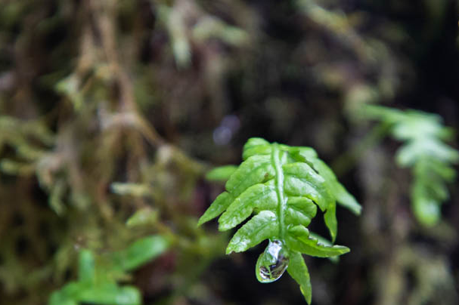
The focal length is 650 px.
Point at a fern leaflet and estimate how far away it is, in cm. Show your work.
Position in the image: (280, 207)
Opposite edges: (258, 138), (309, 303)
Span in the image = sqrt((309 - 258)^2 + (303 - 138)^2) = 173 px
Actual span: about 2.7 cm
Distance from the camera = focal length * actual span / span in the image = 650 * 2.7 / 173 = 10.1 cm
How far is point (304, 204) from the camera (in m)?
0.100
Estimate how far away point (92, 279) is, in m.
0.132
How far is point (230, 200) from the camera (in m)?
0.105
